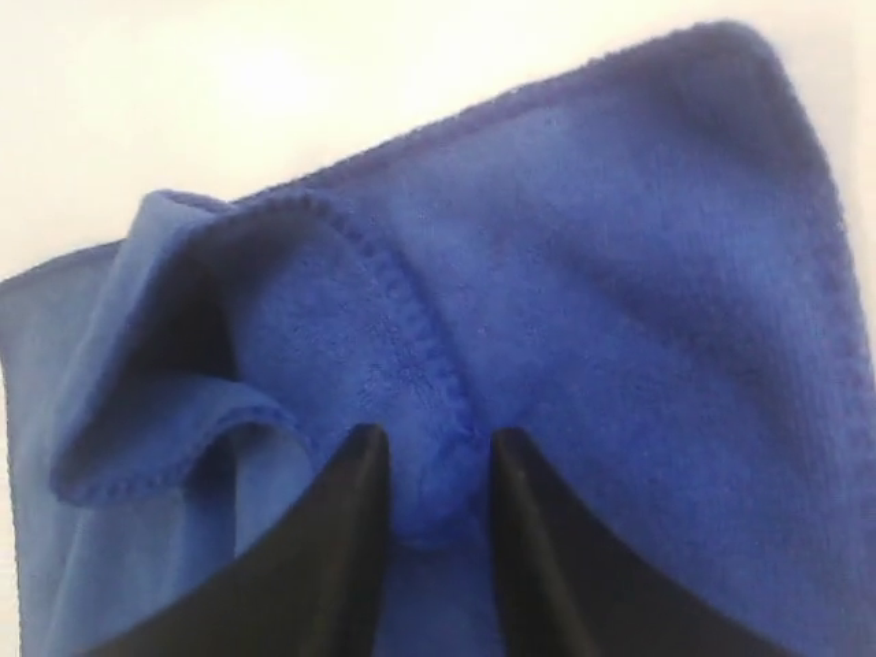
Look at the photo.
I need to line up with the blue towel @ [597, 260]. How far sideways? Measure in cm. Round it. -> Right by 3cm
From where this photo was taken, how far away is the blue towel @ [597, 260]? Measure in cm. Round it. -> 12cm
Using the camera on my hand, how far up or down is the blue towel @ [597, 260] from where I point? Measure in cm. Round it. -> Up by 4cm
